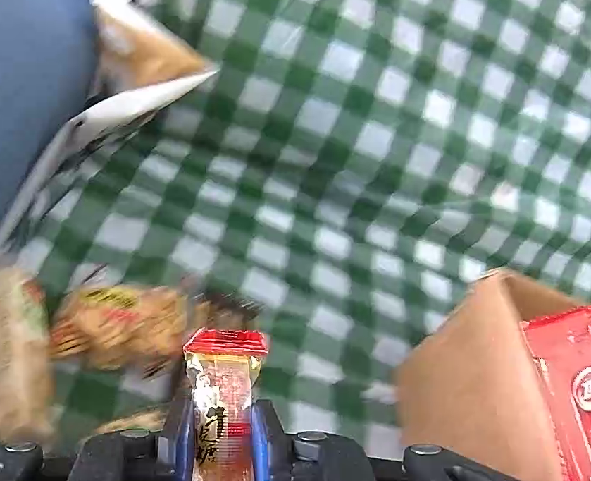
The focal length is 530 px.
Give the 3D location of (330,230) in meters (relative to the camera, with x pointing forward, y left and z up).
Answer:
(0.540, -0.036, 0.010)

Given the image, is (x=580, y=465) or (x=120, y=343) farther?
(x=120, y=343)

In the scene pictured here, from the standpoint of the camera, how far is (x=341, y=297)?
1.525ft

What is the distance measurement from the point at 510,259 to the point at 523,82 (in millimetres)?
209

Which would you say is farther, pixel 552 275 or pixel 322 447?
pixel 552 275

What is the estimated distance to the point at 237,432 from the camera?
0.486 feet

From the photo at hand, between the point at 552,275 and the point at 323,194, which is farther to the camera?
the point at 552,275

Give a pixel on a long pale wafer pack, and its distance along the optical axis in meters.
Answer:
[12, 357], 0.238 meters

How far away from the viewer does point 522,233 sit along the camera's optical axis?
0.582 m

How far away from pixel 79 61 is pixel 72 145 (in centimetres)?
7.0

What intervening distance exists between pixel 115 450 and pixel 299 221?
44.8 centimetres

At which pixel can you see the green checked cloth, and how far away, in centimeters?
(380,167), 53.0 centimeters

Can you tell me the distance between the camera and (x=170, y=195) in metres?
0.471

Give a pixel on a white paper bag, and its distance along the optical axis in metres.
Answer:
[134,96], 0.375 metres

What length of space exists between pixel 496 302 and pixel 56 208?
327 millimetres

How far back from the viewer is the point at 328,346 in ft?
1.354

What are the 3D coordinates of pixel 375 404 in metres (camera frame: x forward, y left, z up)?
(0.391, -0.064, -0.125)

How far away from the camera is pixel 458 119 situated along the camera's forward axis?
0.538 metres

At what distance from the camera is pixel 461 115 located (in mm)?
538

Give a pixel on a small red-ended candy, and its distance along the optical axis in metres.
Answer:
[223,421], 0.149 metres

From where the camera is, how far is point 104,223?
1.296ft

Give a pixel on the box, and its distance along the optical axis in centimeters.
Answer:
(472, 400), 31.6 centimeters

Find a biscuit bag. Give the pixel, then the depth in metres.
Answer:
[120,333], 0.289 metres
